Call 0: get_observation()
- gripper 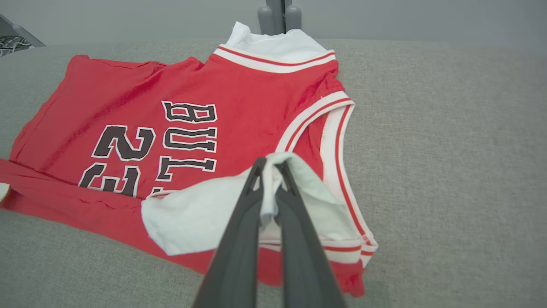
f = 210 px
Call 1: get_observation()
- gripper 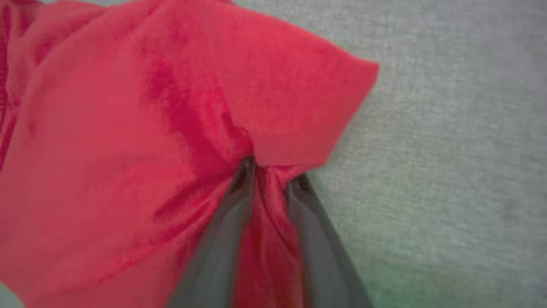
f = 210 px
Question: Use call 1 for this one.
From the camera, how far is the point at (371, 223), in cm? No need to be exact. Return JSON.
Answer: {"answer_cm": 8}

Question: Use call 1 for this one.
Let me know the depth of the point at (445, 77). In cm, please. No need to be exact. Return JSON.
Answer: {"answer_cm": 8}

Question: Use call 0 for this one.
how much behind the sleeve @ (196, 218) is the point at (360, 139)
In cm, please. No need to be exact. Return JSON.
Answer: {"answer_cm": 8}

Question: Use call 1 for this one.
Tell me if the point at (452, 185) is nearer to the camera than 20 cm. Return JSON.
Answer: {"answer": true}

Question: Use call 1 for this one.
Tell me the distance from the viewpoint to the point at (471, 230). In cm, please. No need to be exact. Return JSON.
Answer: {"answer_cm": 8}

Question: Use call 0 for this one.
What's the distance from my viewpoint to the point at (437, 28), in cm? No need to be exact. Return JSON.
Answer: {"answer_cm": 46}

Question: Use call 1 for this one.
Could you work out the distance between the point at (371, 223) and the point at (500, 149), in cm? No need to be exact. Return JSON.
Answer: {"answer_cm": 6}

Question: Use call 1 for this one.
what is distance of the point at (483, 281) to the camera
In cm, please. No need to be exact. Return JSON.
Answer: {"answer_cm": 7}

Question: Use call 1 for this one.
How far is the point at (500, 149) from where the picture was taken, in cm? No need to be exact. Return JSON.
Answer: {"answer_cm": 8}

